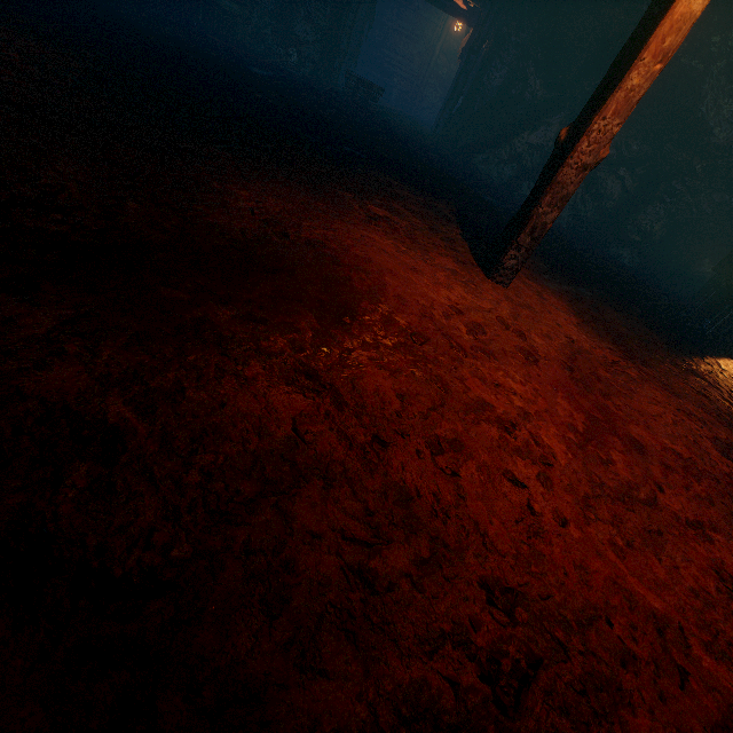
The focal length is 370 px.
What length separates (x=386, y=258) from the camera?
2.92m

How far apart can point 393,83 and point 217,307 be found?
76.4 feet

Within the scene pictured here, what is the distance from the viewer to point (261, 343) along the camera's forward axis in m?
1.70

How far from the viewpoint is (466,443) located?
1754 mm

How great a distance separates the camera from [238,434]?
4.23 feet

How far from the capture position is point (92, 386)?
123 centimetres

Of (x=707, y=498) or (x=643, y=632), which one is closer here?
(x=643, y=632)

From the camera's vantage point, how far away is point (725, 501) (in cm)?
231

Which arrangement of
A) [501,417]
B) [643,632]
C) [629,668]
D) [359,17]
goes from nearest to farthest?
1. [629,668]
2. [643,632]
3. [501,417]
4. [359,17]

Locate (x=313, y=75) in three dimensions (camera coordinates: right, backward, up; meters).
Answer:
(-1.80, -12.41, 9.87)

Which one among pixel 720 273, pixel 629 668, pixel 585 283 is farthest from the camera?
pixel 720 273

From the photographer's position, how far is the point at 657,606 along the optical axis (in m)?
1.49

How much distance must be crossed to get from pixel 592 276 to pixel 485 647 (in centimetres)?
663

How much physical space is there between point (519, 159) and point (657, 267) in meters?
4.74

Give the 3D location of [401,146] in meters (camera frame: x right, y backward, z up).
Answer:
(0.83, -8.67, 5.22)

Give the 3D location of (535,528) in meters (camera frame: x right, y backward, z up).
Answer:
(0.72, -1.56, -0.69)

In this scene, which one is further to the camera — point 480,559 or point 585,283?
point 585,283

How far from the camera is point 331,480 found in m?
1.32

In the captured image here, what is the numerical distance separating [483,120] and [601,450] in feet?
42.9

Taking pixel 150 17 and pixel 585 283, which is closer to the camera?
pixel 585 283

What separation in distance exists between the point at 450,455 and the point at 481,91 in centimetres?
1474

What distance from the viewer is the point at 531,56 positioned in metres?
10.8

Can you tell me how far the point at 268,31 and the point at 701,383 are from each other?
1603 centimetres
